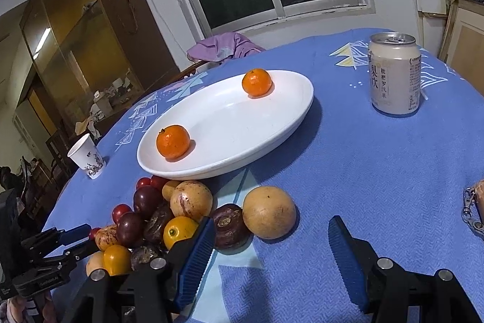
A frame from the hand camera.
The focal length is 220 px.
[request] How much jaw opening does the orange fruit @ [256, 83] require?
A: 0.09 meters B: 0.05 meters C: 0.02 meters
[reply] B: 0.05 meters
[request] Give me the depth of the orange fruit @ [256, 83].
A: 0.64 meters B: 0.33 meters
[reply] B: 0.33 meters
